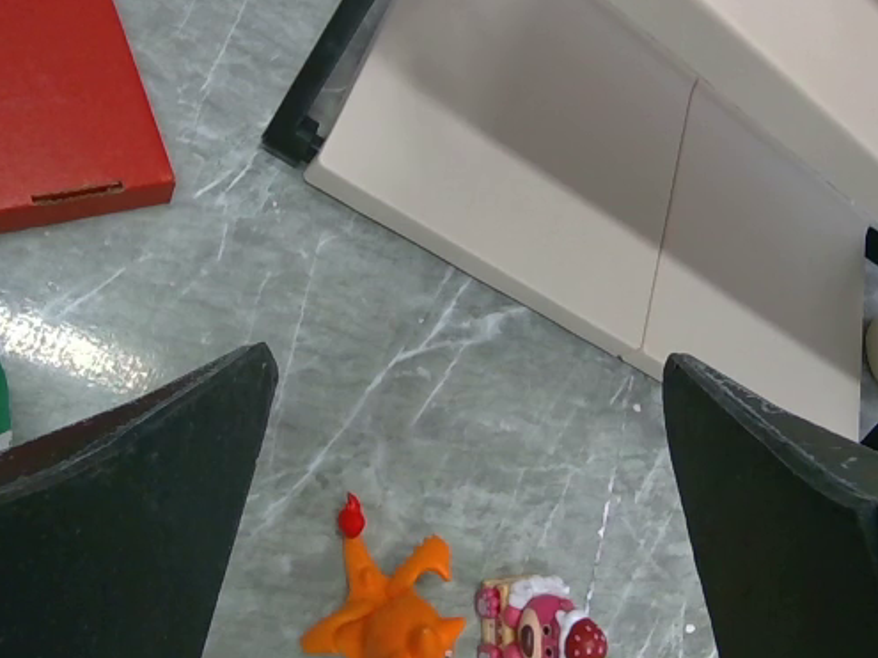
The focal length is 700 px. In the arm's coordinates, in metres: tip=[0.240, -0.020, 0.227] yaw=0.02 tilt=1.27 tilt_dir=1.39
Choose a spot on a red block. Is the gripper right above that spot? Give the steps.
Red block: at (43, 133)
Spot straight below the gripper: (226, 443)
Gap right in the image ≈ -0.098 m
Gap up in the image ≈ 0.119 m
Image right, in the arm's axes = (cos(yaw), sin(yaw)) = (cos(0.02), sin(0.02)) = (1.000, 0.020)
Image up, in the arm's axes = (-sin(yaw), cos(yaw)) = (-0.020, 1.000)
Move = gap right × image right + gap up × image up = -0.098 × (1.000, 0.020) + 0.119 × (-0.020, 1.000) = (-0.100, 0.117) m
Goal = tip + move = (0.240, -0.020) + (-0.100, 0.117) = (0.140, 0.097) m
Length of the move = √((-0.100)² + 0.117²) = 0.154 m
Lined up (within 0.02 m)? 0.154 ≥ 0.02, so no
